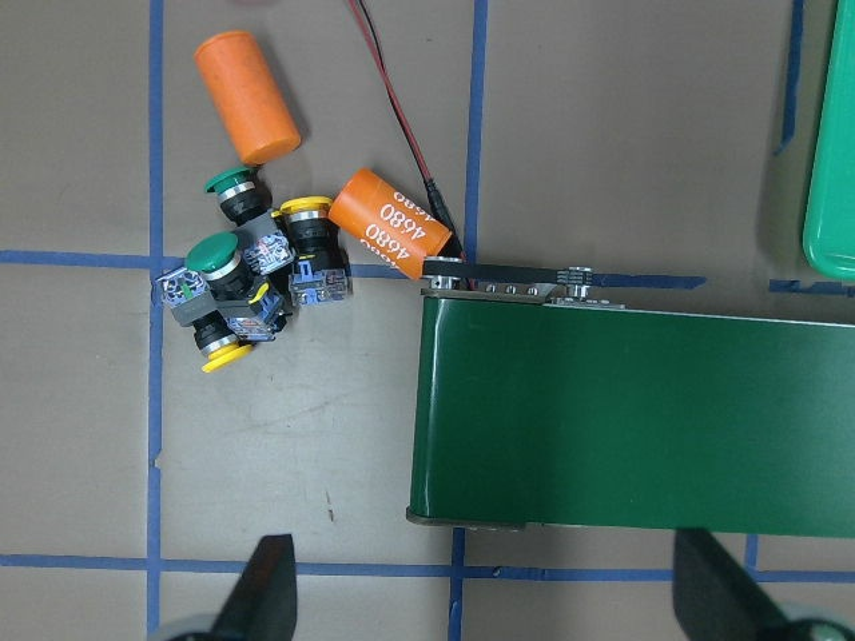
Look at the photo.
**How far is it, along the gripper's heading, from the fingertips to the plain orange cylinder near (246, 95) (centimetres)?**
28.3 cm.

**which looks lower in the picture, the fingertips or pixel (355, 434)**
The fingertips.

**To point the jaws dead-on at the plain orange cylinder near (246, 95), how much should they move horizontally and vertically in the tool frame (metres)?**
0.141 m left, then 0.182 m up.

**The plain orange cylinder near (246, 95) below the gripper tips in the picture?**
No.

